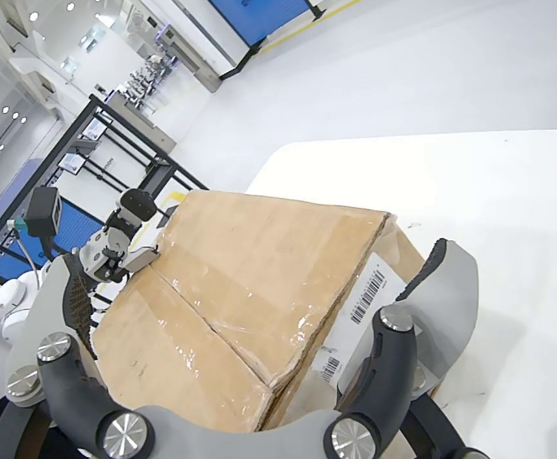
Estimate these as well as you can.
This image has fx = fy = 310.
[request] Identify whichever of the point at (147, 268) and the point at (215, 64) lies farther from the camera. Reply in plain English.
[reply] Out of the point at (147, 268) and the point at (215, 64), the one further from the camera is the point at (215, 64).
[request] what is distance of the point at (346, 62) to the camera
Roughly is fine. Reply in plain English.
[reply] Seen from the camera, the point at (346, 62) lies at a depth of 2.3 metres.
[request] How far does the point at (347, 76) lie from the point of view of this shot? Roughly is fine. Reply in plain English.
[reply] From where the picture was taken, the point at (347, 76) is about 2.2 metres away.
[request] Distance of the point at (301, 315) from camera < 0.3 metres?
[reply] yes
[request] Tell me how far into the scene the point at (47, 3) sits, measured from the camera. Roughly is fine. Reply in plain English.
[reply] Along the camera's viewing axis, the point at (47, 3) is 4.2 metres out.
